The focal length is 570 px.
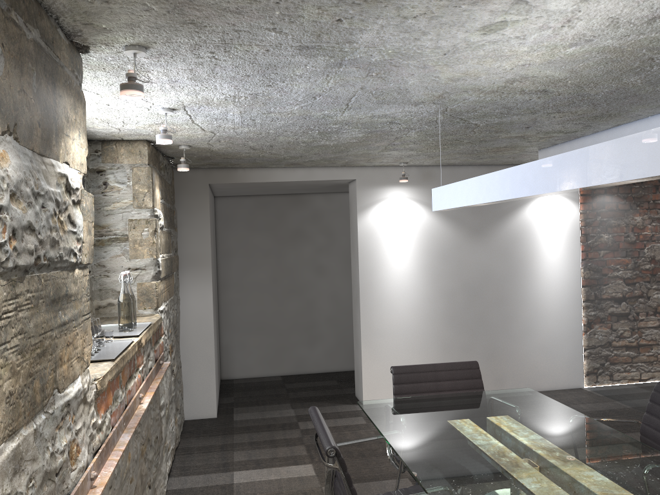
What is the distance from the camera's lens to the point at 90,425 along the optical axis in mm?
1801

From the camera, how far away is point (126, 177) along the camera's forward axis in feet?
11.4

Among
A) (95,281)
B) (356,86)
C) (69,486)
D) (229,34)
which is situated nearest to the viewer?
(69,486)

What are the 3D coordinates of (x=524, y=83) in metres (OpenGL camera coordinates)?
(0.84, 0.71, -2.47)

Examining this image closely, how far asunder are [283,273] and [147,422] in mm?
3529

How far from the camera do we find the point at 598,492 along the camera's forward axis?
5.71ft

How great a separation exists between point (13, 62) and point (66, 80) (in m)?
0.42

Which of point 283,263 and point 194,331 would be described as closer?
point 194,331

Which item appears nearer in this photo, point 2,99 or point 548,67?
point 2,99

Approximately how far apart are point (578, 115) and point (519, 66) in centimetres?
116

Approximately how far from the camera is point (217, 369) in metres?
5.48

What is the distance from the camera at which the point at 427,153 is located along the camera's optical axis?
14.6 feet

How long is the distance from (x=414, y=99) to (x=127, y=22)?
1433 mm

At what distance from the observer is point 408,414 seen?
101 inches

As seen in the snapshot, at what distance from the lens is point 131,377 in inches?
101

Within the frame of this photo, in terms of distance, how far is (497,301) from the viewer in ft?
17.5

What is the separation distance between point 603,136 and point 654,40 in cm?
185

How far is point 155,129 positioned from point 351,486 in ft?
7.34

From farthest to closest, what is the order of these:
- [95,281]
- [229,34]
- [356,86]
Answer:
[95,281] → [356,86] → [229,34]

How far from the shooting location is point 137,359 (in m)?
2.69

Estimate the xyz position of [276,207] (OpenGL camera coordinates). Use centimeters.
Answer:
(-60, 45, -635)

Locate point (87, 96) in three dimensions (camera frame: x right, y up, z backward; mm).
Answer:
(-1040, 648, -2451)

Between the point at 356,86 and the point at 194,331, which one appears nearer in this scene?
the point at 356,86
